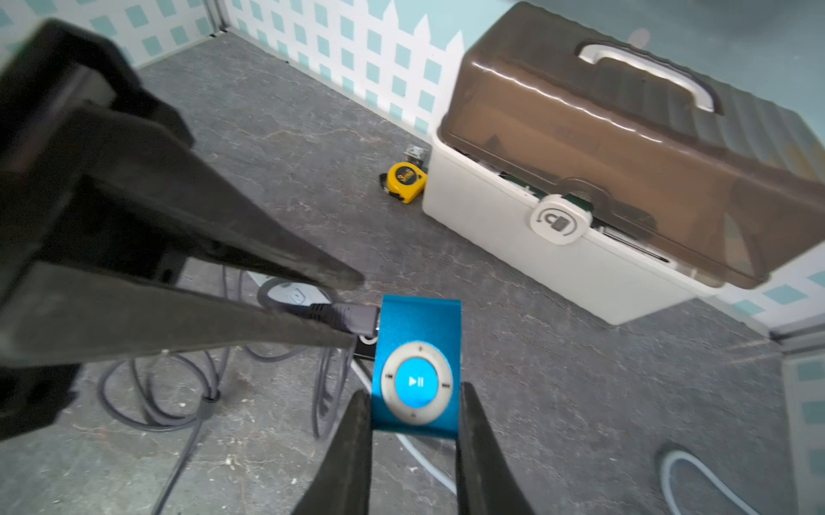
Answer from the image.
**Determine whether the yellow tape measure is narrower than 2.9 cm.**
no

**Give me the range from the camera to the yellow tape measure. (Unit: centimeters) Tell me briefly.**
Roughly 44.1 cm.

